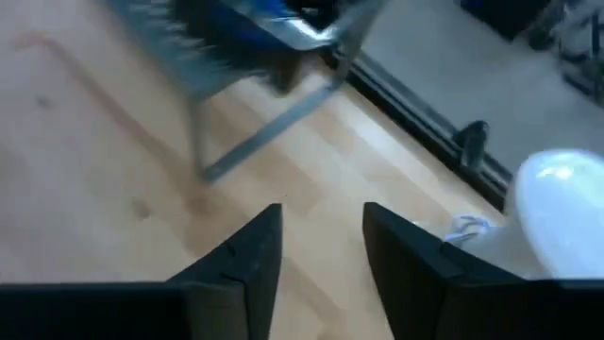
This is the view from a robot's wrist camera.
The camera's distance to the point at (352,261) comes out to 30.8 centimeters.
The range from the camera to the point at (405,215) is 34.9 centimeters.
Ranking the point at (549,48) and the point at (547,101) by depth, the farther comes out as the point at (549,48).
